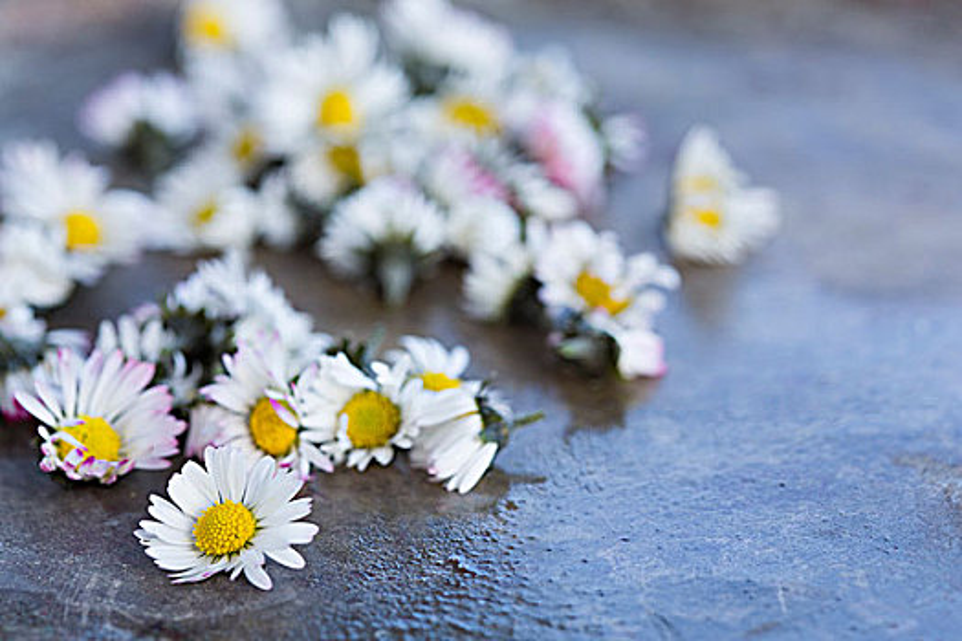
**From where the camera stands, is the daisy flower at <228, 519> or the spot at <52, 211> closer?**
daisy flower at <228, 519>

**Can you measure the spot at <251, 511> to the spot at <605, 456> (inches)? No need to be exact. Leave out the unit.**
2

**which is nearer, the spot at <251, 511> or the spot at <688, 392>**
spot at <251, 511>

